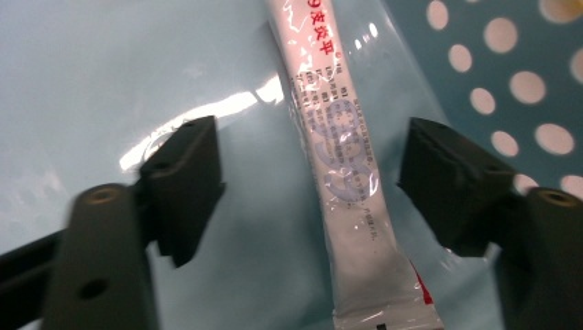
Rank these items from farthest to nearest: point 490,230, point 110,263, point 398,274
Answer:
point 398,274, point 490,230, point 110,263

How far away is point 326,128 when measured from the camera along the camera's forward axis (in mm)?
91

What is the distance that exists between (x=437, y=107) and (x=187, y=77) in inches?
3.64

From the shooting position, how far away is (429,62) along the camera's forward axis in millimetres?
104

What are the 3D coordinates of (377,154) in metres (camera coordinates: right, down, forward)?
(0.032, -0.004, 0.110)

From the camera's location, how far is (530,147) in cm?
8.3

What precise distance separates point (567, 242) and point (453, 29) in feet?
0.211

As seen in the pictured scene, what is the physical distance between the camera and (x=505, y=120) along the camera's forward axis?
0.283 ft

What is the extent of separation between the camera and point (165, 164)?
7.1cm

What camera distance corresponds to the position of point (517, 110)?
81 mm

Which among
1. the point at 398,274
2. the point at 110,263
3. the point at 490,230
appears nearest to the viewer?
the point at 110,263

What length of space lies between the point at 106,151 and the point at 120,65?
3.2 centimetres

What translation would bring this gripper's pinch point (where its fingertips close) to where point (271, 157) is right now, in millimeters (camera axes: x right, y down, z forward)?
(-12, 2, 1)

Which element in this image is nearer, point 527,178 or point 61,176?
point 527,178

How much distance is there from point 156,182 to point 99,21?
81 millimetres

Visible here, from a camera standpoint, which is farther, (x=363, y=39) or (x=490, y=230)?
(x=363, y=39)

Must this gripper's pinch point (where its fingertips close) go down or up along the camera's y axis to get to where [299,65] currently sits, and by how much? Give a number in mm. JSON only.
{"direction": "up", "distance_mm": 26}

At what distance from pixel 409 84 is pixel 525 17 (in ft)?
0.144

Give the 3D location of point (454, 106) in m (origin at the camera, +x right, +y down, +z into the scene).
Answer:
(0.057, -0.020, 0.103)

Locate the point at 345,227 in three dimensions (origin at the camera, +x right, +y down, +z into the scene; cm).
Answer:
(1.7, 1.9, 9.2)

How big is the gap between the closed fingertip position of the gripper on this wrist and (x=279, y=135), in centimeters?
1.1

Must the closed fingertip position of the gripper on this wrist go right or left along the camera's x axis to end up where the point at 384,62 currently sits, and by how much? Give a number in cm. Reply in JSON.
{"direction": "right", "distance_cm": 3.0}

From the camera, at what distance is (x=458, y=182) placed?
2.78 inches

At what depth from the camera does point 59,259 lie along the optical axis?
5.0cm

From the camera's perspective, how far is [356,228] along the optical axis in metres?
0.092

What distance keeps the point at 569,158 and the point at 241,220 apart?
0.097 m
